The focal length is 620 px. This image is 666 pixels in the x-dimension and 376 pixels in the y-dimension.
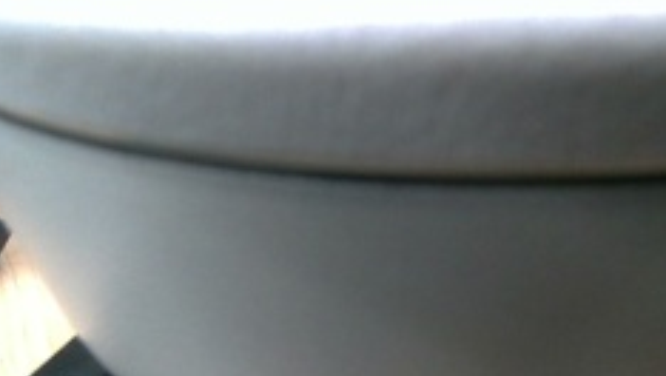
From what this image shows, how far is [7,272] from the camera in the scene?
0.826 ft

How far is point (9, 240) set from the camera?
0.268 m

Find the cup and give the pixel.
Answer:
(459, 289)

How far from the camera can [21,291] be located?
240 mm

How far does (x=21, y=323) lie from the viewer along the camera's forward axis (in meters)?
0.226
